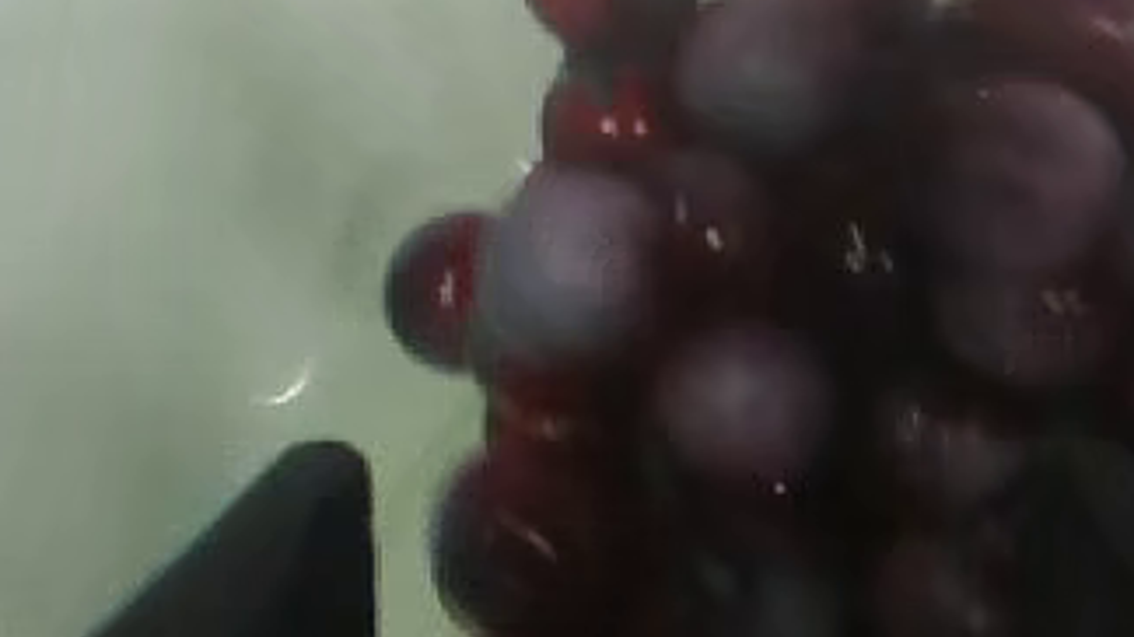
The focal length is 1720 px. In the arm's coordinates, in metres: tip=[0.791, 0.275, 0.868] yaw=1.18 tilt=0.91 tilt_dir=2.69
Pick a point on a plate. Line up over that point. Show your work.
Plate: at (5, 302)
Spot straight below the gripper: (682, 630)
Error right in the image ≈ -0.074 m
Error up in the image ≈ 0.046 m
Image right, in the arm's axes = (cos(yaw), sin(yaw)) = (cos(1.18), sin(1.18)) = (0.381, 0.925)
Image up, in the arm's axes = (-sin(yaw), cos(yaw)) = (-0.925, 0.381)
Move = error right × image right + error up × image up = -0.074 × (0.381, 0.925) + 0.046 × (-0.925, 0.381) = (-0.071, -0.051) m
Goal = tip + move = (0.791, 0.275) + (-0.071, -0.051) = (0.720, 0.224) m
Length of the move = √((-0.071)² + (-0.051)²) = 0.087 m
Lined up to begin with (within 0.02 m)? 0.087 ≥ 0.02, so no
